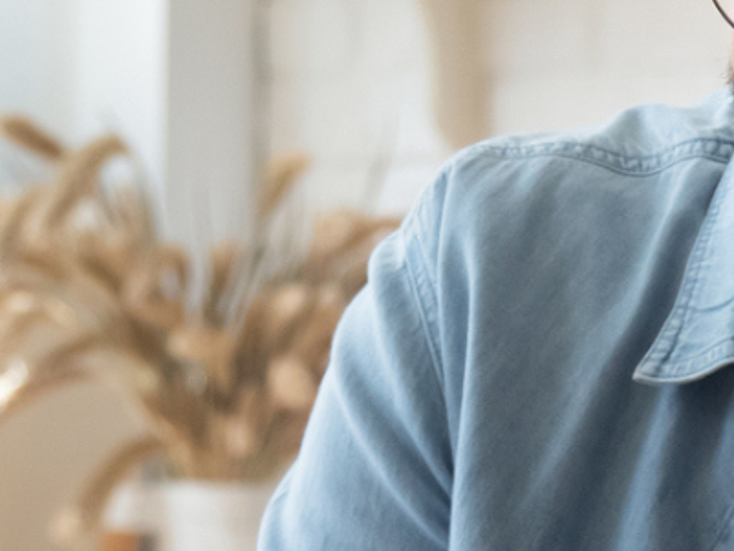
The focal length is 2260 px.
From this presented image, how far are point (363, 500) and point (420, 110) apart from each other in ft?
3.07

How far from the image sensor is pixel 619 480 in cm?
115

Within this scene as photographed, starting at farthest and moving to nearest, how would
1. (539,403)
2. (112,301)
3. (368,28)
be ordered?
(368,28) > (112,301) > (539,403)

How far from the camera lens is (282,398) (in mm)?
1674

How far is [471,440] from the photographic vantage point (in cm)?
114

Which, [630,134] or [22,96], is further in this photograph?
[22,96]

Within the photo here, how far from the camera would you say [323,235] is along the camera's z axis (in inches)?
68.7

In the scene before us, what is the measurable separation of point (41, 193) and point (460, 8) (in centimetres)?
45

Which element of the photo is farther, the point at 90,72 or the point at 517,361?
the point at 90,72

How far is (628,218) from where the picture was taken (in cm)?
121

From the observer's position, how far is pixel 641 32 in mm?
1989

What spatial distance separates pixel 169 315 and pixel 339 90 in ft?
1.42

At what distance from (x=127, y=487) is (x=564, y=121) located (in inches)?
20.0

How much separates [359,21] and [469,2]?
0.42 feet

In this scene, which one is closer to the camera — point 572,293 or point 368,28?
point 572,293

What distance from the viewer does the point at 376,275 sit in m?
1.22

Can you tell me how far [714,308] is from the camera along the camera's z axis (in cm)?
114

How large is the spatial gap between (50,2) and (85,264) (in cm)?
54

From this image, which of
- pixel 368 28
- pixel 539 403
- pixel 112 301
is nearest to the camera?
pixel 539 403

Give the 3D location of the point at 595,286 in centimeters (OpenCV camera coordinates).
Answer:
(12, 1, 118)

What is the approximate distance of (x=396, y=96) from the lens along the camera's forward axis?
2.08 m

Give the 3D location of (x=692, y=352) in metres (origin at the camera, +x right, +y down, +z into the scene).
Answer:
(0.16, 0.04, 1.13)

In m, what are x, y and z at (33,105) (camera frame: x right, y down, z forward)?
(-0.31, -0.16, 2.21)
